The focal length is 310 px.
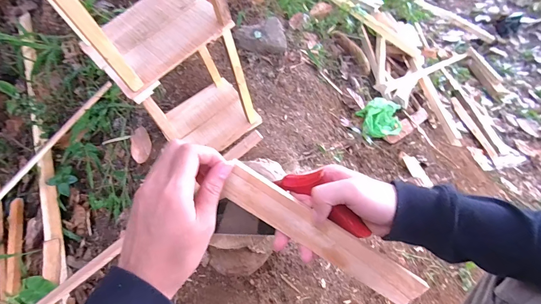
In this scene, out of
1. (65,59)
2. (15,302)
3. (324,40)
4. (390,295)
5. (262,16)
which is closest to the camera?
(390,295)

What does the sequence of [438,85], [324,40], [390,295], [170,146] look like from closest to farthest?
[170,146], [390,295], [324,40], [438,85]

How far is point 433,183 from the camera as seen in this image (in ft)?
3.232

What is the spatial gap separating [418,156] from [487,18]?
1665mm

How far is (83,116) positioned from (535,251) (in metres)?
1.031

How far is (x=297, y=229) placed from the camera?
0.315 m

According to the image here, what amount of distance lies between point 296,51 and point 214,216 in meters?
0.932

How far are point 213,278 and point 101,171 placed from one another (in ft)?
1.596

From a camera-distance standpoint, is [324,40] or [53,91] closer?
[53,91]

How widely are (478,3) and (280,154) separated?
2393 millimetres

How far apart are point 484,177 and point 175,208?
4.044ft

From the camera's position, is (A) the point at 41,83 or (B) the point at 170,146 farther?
(A) the point at 41,83

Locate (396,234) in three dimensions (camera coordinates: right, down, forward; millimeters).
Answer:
(122, 80, 298)

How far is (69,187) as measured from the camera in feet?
3.018

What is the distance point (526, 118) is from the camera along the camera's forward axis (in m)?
1.492

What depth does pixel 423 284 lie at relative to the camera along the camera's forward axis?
32.2cm

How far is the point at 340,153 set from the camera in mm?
925

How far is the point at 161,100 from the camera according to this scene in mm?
947

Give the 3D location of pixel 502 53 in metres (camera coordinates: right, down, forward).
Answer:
(1.434, -0.610, 1.903)

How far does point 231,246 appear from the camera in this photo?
0.567 metres

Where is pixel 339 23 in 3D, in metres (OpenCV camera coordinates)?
(0.301, -0.556, 1.333)

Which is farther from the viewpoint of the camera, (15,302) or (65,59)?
(65,59)

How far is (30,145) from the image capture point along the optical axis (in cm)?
112.1
